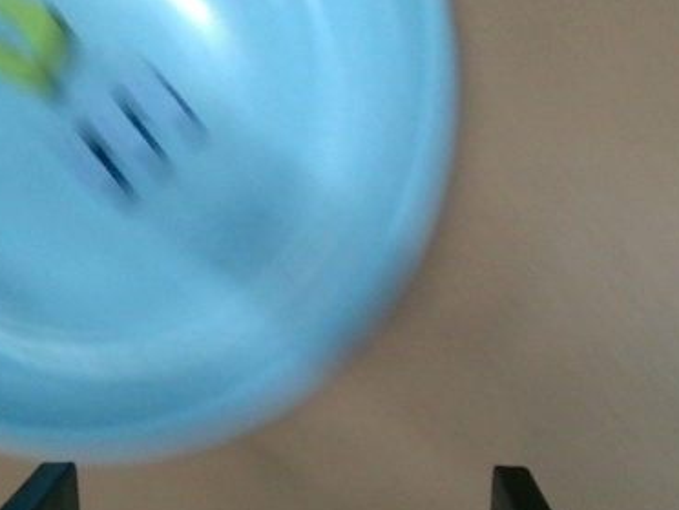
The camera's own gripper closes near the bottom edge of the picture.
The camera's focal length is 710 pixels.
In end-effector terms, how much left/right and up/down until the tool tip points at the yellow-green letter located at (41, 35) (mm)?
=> 68 mm left / 114 mm up.
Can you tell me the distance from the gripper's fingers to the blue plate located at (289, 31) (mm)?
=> 121 mm.
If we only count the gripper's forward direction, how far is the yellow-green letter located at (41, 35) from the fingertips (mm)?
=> 37 mm.
